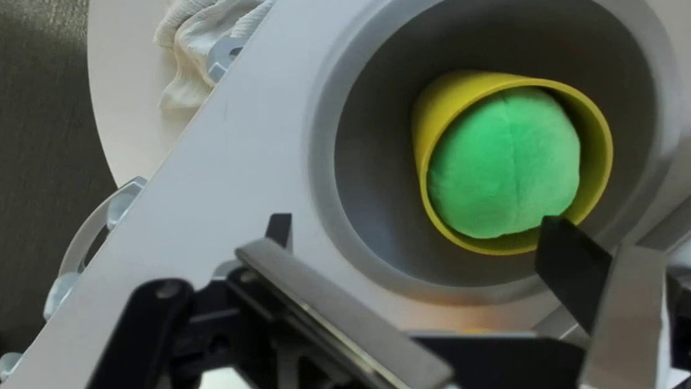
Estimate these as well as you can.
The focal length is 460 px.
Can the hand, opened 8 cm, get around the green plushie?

Yes.

